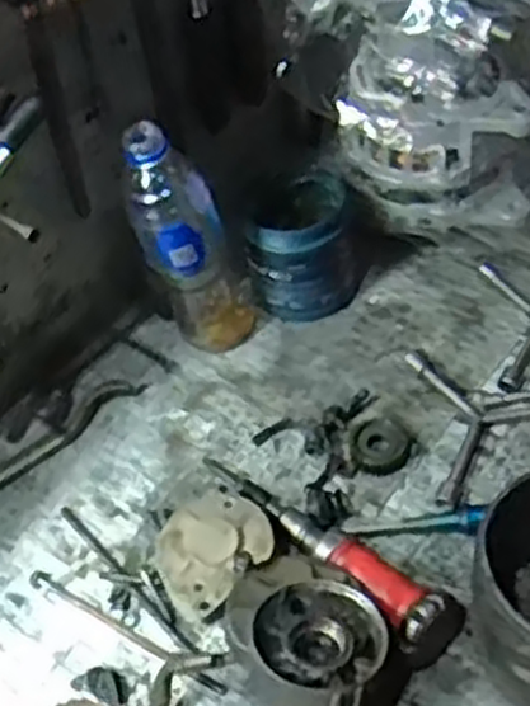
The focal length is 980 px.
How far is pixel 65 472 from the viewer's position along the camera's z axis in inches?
30.28

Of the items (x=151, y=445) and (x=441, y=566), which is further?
(x=151, y=445)

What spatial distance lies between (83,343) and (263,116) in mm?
247

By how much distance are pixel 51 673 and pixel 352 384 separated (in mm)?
304

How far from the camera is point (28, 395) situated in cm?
82.6

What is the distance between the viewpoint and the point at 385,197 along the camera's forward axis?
803 millimetres

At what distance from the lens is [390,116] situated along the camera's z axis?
754mm

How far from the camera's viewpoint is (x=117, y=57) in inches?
27.98

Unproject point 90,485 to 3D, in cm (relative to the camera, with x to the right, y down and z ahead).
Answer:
(-13.1, 10.0, 75.9)

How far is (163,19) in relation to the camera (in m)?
0.715

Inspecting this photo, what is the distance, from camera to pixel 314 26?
0.796m

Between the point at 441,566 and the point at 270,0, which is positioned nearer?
the point at 441,566

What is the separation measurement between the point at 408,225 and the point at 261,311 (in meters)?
0.145

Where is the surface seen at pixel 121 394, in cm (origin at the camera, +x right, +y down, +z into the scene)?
(-11.5, 3.3, 80.3)

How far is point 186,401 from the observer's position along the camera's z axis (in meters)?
0.800

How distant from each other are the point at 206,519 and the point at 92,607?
0.100 m

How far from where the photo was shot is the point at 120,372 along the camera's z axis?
2.728 feet

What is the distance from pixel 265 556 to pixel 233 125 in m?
0.370

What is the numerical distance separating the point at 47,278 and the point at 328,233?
0.736 feet

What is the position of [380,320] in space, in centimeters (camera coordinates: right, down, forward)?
(9.8, -2.8, 82.6)
